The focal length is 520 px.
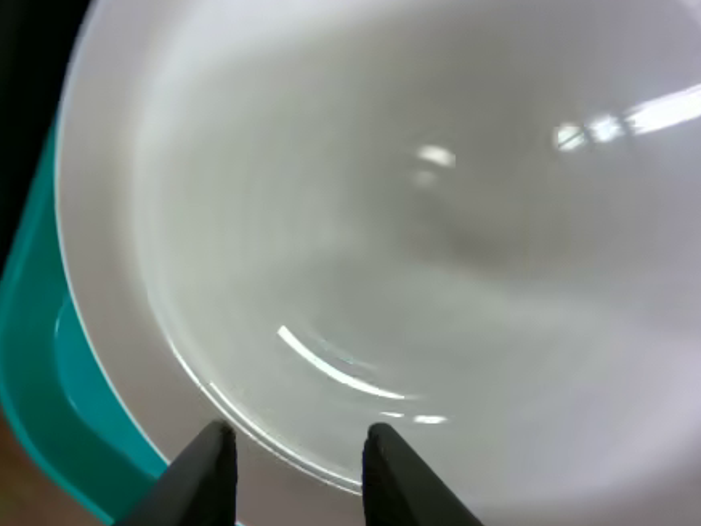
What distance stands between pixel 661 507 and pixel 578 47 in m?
0.113

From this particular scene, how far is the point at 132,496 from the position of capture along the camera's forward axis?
0.178 m

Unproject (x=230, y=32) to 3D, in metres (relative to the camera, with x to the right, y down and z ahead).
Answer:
(-0.032, -0.060, 0.133)

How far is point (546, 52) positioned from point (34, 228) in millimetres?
142

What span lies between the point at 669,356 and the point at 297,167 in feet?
0.332

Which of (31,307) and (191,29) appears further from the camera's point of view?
(31,307)

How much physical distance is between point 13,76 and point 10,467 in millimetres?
168

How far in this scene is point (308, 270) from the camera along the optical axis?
14.5 cm

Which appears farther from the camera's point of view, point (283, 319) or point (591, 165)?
point (283, 319)

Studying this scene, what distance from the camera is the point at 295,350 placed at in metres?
0.152

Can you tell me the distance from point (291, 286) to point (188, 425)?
5.4cm

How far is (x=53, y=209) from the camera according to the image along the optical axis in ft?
0.466

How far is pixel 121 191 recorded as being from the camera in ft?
0.475

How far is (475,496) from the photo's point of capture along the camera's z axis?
0.489 feet

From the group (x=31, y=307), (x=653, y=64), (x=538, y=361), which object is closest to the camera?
(x=653, y=64)

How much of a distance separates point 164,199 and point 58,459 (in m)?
0.105

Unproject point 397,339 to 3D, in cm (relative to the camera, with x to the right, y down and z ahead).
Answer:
(1.2, 2.1, 14.4)

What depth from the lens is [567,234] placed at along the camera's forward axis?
0.129 metres

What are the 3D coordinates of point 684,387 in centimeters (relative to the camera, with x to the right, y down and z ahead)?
(7.8, 2.9, 13.1)

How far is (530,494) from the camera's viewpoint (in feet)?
0.476

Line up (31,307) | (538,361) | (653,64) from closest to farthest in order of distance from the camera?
(653,64)
(538,361)
(31,307)

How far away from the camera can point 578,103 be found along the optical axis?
0.399 ft
